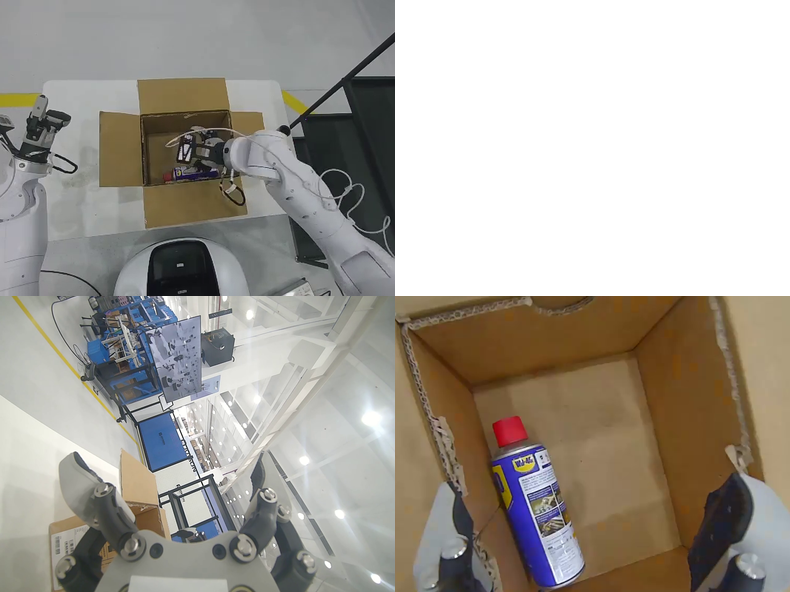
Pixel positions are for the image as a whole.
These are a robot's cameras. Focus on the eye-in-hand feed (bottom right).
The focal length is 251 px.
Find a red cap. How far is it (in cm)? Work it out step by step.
Pixel: (511, 432)
Edge pixels: (495, 435), (523, 426)
Size in pixels = sqrt((523 - 495)**2 + (435 - 426)**2) = 29 px
Physical size ~ 3.1 cm
Distance = focal length * physical size / size in pixels = 251 * 3.1 / 29 = 26.8 cm
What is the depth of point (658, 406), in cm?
32.1
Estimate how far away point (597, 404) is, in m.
0.33
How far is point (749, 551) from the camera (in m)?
0.07
